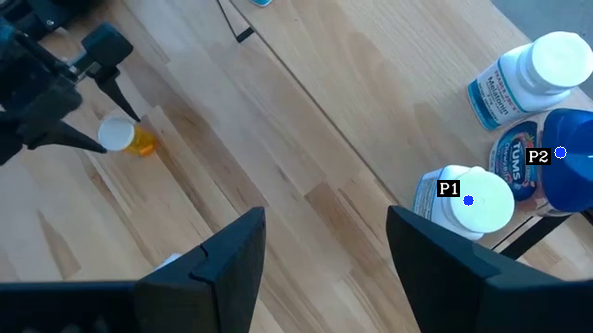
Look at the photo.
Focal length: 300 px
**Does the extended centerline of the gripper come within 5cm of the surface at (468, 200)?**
no

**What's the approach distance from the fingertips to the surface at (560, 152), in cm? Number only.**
8.1

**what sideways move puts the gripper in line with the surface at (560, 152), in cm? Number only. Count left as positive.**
-15.1

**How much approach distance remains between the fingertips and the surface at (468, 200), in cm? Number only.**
7.1

